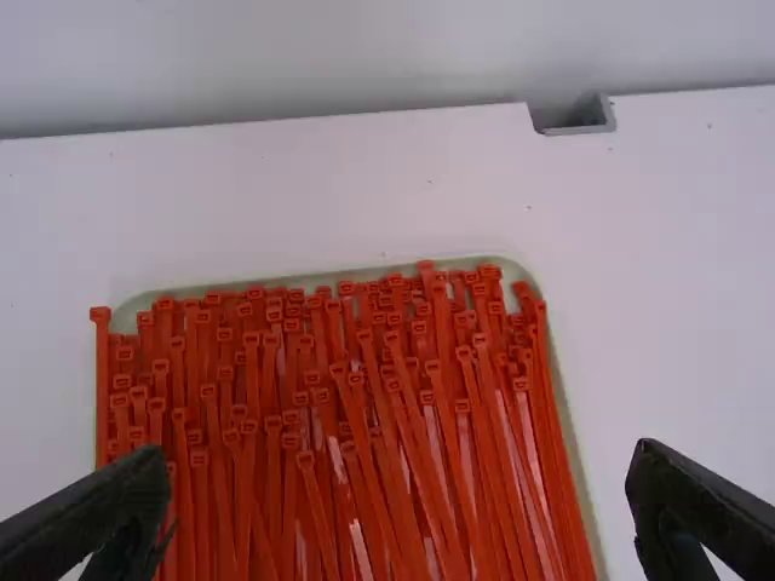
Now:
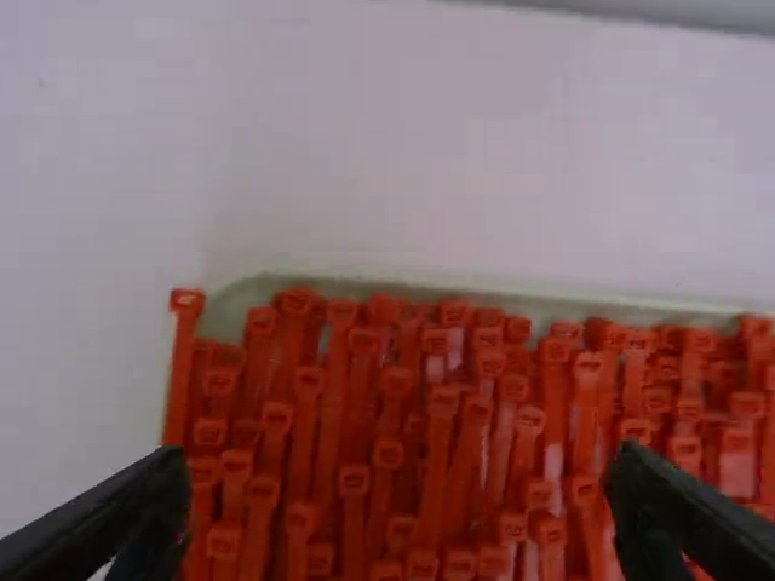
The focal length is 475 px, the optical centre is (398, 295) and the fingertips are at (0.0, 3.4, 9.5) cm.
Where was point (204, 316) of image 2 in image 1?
[111, 321]
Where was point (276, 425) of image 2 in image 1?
[161, 371]
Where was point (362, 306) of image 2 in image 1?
[202, 300]
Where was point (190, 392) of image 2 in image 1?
[108, 362]
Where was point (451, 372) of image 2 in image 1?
[257, 325]
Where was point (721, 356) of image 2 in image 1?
[414, 287]
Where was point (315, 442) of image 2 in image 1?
[184, 377]
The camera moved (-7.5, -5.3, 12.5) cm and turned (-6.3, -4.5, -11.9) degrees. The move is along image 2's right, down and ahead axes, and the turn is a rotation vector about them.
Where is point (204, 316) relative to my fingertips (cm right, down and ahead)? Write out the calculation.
In image 1: (111, 321)
Lens distortion: small
With the camera's turn undone = (111, 321) rotated by (6.3, 4.5, 11.9) degrees = (164, 215)
Shift in y = 215 − 316 = -101 px
Pixels from centre = 215 − 295 = -80 px
Depth = (focal length × move down − pixels from centre × move ahead) ÷ shift = (475 × (-5.3) − (-80) × 12.5) ÷ (-101) = (-2517.5 − (-1000)) ÷ (-101) = -1517.5 ÷ (-101) = 15.0 cm
Right of the camera = (x − centre x) × depth ÷ focal length = (204 − 398) × 15.0 ÷ 475 = -6.1 cm
Down from the camera = (y − centre y) × depth ÷ focal length = (316 − 295) × 15.0 ÷ 475 = 0.7 cm
Offset = (right, down, depth) − fingertips = (-6.1, 0.7, 15.0) − (0.0, 3.4, 9.5) = (-6.1, -2.7, 5.5) cm
Between the fingers? no
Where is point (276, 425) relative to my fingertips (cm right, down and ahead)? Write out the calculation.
In image 1: (161, 371)
Lens distortion: small
With the camera's turn undone = (161, 371) rotated by (6.3, 4.5, 11.9) degrees = (202, 272)
Shift in y = 272 − 425 = -153 px
Pixels from centre = 272 − 295 = -23 px
Depth = (focal length × move down − pixels from centre × move ahead) ÷ shift = (475 × (-5.3) − (-23) × 12.5) ÷ (-153) = (-2517.5 − (-287.5)) ÷ (-153) = -2230 ÷ (-153) = 14.6 cm
Right of the camera = (x − centre x) × depth ÷ focal length = (276 − 398) × 14.6 ÷ 475 = -3.7 cm
Down from the camera = (y − centre y) × depth ÷ focal length = (425 − 295) × 14.6 ÷ 475 = 4.0 cm
Offset = (right, down, depth) − fingertips = (-3.7, 4.0, 14.6) − (0.0, 3.4, 9.5) = (-3.7, 0.6, 5.1) cm
Between the fingers? no
